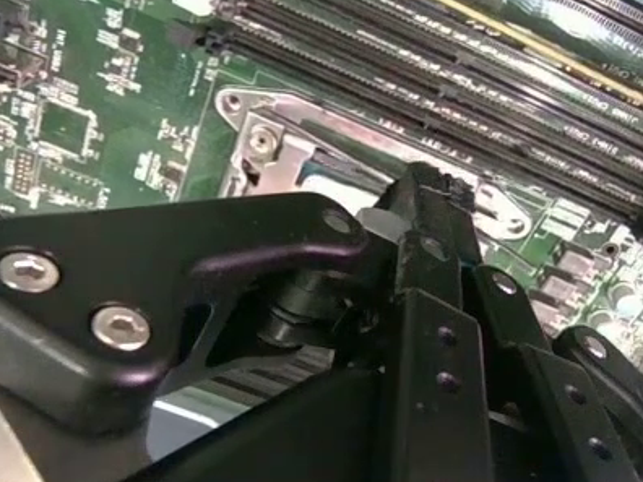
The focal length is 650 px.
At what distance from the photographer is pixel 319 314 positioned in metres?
0.109

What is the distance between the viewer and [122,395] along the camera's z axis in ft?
0.225

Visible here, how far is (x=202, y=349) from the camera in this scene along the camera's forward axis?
9.6cm

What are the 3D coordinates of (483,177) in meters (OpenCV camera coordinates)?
(0.049, -0.019, 0.191)

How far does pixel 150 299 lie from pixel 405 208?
0.244ft

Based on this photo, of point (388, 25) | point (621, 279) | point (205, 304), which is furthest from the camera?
point (621, 279)

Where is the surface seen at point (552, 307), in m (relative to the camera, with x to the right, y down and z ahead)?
(0.076, 0.022, 0.204)

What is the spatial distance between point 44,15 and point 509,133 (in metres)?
0.135

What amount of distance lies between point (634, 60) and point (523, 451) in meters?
0.128

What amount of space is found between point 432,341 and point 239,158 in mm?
120

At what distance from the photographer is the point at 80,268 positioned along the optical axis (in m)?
0.077

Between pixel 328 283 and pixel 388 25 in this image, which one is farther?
pixel 388 25

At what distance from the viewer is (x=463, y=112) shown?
17.9 centimetres

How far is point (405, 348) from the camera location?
8.4 cm

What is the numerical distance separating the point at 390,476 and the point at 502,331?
1.88 inches

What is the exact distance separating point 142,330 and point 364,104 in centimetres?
12.4

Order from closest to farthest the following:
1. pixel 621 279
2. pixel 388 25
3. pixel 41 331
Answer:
1. pixel 41 331
2. pixel 388 25
3. pixel 621 279

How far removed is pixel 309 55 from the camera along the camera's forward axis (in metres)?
0.181

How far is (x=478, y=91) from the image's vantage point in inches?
7.03

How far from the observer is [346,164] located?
0.627 ft

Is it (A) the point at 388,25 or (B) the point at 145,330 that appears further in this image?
(A) the point at 388,25

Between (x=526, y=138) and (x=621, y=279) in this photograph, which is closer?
(x=526, y=138)

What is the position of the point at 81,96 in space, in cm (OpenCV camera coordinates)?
(-7.0, -4.3, 19.8)
